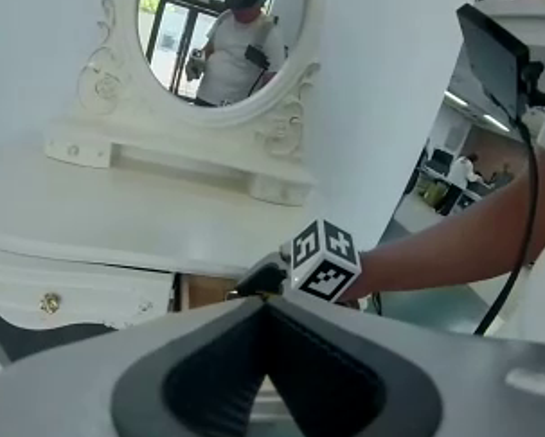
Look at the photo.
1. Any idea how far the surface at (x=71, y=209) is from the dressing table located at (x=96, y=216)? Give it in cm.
5.3 centimetres.
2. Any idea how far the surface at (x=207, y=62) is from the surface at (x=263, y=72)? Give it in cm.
16.6 centimetres.
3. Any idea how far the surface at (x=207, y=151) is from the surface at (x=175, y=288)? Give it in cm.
38.6 centimetres.
